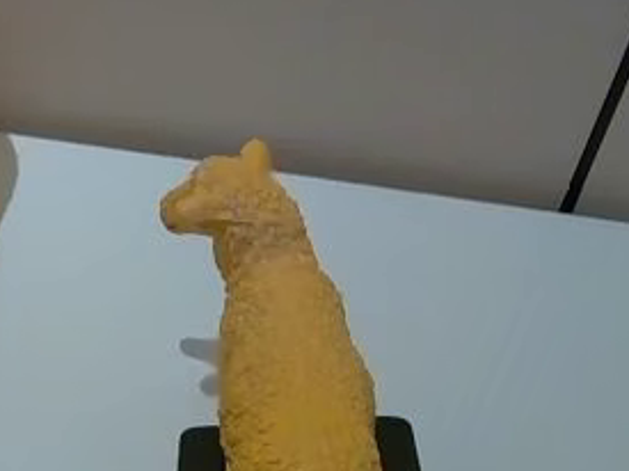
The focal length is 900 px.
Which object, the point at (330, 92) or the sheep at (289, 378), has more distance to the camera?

point at (330, 92)

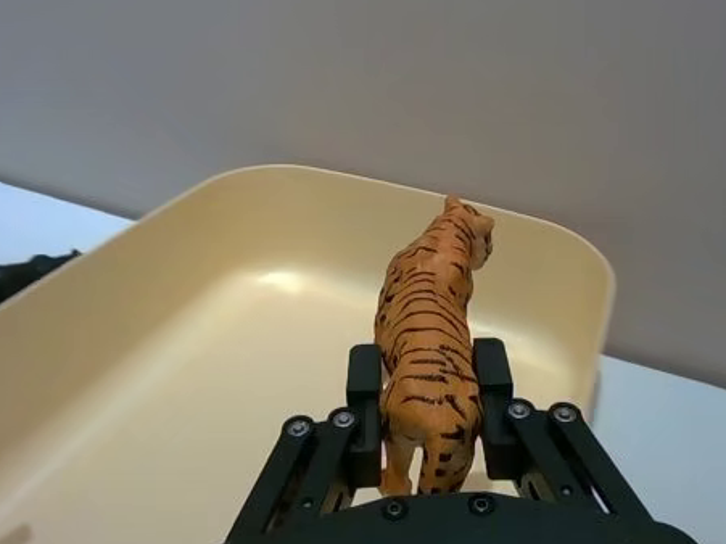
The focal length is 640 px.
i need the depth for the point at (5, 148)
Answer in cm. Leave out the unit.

54

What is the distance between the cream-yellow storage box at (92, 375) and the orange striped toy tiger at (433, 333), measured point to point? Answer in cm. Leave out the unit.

24

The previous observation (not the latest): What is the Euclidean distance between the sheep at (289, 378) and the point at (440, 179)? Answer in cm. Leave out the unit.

15

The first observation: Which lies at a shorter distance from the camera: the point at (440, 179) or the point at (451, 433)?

point at (451, 433)

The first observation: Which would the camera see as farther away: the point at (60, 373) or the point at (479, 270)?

point at (479, 270)

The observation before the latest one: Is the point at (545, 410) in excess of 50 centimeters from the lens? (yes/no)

no

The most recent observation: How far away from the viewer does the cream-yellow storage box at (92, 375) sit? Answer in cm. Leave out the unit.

34

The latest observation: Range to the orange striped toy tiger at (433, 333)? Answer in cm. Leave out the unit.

17

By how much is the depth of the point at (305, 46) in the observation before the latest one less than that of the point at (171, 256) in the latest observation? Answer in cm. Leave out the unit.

11

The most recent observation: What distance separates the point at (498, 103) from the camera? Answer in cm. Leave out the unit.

32

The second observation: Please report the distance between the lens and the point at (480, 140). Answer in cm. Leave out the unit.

34

